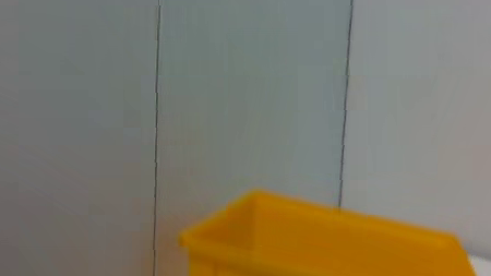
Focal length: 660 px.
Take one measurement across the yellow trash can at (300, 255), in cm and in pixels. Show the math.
Actual size ≈ 22.9 cm
Opposite edges: (188, 255), (467, 255)
Size in the image = 467 - 188 = 279 px
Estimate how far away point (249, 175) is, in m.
0.72
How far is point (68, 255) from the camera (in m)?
0.52
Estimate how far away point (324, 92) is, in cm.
84.8
